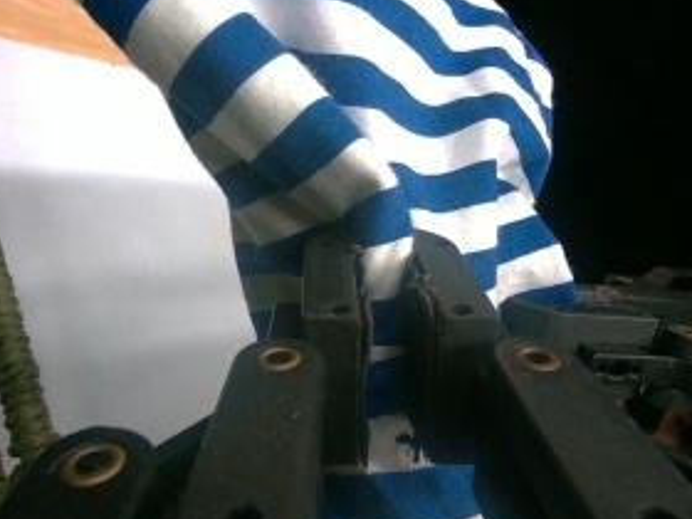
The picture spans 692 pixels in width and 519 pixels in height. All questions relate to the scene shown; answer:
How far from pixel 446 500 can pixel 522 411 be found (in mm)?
45

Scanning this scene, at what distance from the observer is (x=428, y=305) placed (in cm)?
8.5

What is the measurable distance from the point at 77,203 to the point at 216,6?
9.68 inches

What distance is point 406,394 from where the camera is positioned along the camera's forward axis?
0.099m

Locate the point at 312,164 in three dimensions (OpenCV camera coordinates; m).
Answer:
(-0.006, -0.017, 0.094)

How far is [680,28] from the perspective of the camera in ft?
3.475

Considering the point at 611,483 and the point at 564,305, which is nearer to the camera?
the point at 611,483

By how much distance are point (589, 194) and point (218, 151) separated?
1170 mm

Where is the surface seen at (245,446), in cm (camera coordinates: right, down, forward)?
(-1.1, 2.0, 5.7)

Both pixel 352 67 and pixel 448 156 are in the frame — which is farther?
pixel 448 156

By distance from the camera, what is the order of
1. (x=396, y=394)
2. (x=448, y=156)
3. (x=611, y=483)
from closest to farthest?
1. (x=611, y=483)
2. (x=396, y=394)
3. (x=448, y=156)

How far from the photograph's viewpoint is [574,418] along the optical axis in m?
0.062

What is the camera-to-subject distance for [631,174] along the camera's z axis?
1.090 m

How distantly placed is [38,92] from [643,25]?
1.169m

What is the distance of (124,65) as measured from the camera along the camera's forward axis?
38.3 centimetres

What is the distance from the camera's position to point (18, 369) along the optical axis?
0.394 ft

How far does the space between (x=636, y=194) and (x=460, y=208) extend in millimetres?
1101

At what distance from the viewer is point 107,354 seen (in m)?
0.262

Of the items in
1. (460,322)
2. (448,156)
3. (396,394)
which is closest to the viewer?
(460,322)

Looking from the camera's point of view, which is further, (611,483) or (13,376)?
(13,376)

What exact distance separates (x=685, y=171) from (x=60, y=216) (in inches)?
43.62

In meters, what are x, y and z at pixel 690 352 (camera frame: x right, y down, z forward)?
(0.082, 0.022, 0.130)

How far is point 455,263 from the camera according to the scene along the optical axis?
9.7 cm
